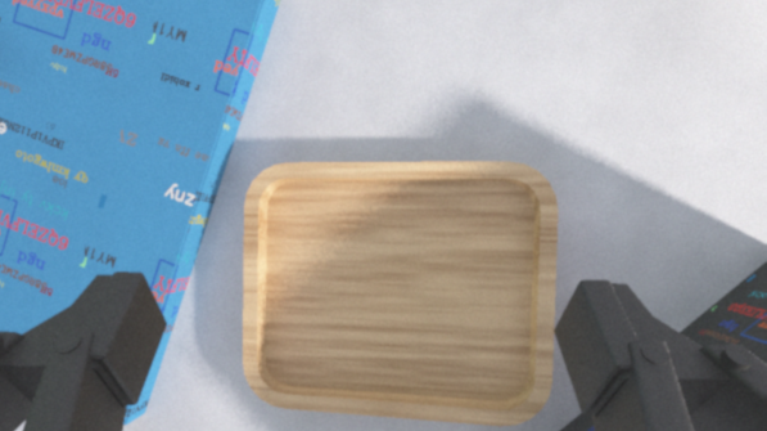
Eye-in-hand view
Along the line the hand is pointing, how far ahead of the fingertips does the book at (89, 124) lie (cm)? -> 14.3 centimeters along the approach axis.
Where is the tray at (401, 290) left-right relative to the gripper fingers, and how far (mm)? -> Maybe 20 millimeters to the right.
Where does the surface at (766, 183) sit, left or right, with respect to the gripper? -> For the surface at (766, 183), it's right.
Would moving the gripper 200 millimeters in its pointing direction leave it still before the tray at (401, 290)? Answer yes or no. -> No.
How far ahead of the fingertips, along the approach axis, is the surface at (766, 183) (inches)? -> Approx. 4.0 inches.
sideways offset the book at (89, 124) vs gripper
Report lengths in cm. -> Roughly 13.9 centimeters to the left.
